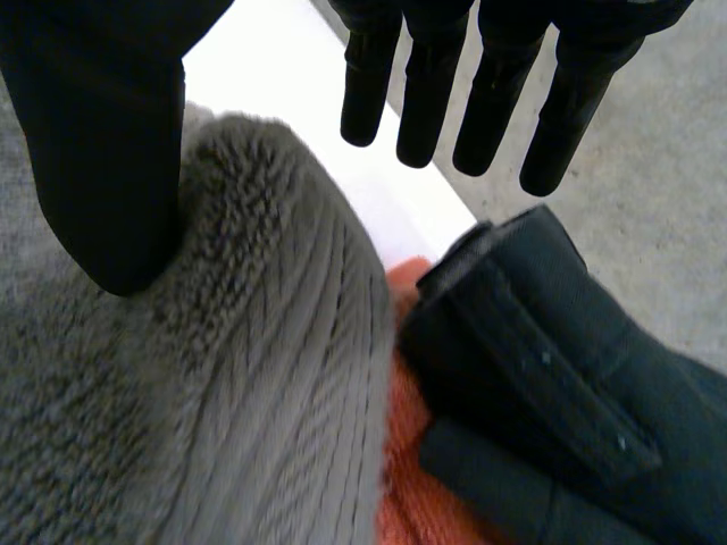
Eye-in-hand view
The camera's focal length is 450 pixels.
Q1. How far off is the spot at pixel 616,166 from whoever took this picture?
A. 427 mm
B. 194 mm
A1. A

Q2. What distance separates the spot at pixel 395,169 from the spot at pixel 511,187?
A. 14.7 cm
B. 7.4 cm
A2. A

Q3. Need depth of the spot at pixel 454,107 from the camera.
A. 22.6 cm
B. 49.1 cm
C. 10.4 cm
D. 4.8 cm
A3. B

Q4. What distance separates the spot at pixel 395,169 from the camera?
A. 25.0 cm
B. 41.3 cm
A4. B

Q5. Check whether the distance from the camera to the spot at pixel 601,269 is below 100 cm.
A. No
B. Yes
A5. B

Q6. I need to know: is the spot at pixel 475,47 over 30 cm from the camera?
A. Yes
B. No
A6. A

